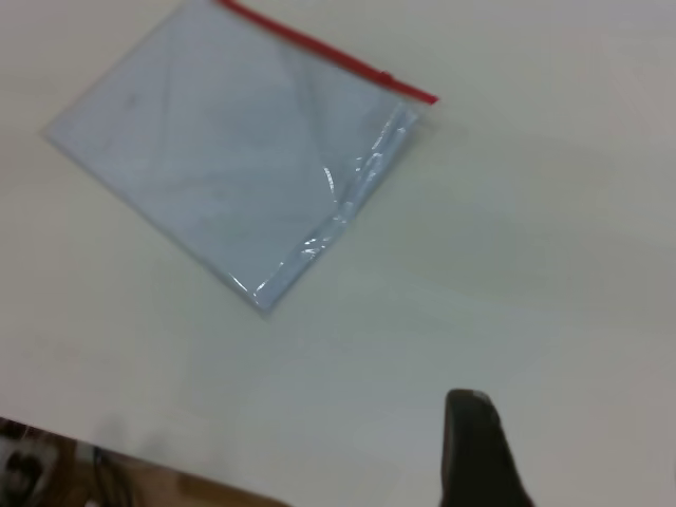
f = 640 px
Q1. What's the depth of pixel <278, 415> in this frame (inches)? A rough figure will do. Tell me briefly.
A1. The z-distance from the camera to pixel <278, 415> is 19 inches.

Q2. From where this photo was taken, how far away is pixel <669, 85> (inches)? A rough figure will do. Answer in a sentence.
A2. The estimated depth of pixel <669, 85> from the camera is 21 inches.

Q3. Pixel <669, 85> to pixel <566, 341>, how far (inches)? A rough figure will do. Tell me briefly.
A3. The distance of pixel <669, 85> from pixel <566, 341> is about 10 inches.

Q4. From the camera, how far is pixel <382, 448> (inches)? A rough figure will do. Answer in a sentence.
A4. The estimated depth of pixel <382, 448> from the camera is 18 inches.

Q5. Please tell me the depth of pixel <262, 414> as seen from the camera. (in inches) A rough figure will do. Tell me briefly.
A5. The z-distance from the camera to pixel <262, 414> is 19 inches.

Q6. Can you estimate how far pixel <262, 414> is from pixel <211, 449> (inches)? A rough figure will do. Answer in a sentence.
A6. Measured point to point, pixel <211, 449> and pixel <262, 414> are 2 inches apart.

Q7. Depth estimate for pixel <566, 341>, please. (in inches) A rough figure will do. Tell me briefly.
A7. By my estimate, pixel <566, 341> is 18 inches from the camera.

